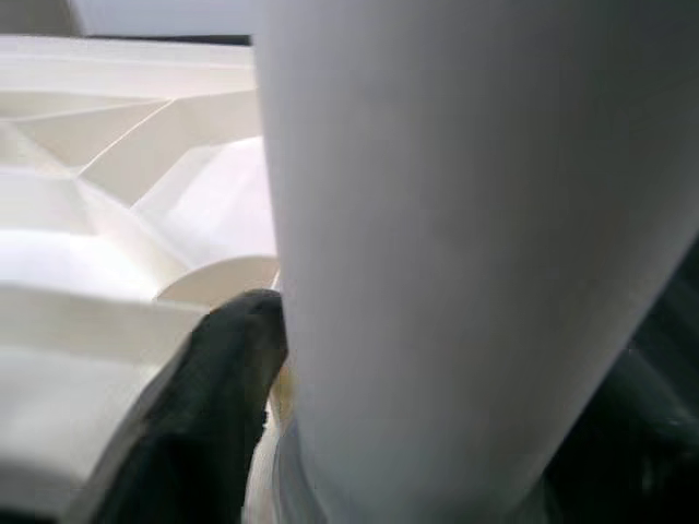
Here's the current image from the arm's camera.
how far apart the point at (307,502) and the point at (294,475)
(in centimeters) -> Roughly 0.5 cm.
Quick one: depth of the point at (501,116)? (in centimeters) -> It's roughly 3.9 cm from the lens.
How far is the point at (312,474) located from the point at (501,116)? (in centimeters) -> My estimate is 6.0 cm.
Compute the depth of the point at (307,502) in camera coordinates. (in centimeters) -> Estimated at 7.3 cm.
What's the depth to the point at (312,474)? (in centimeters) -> Estimated at 7.0 cm.
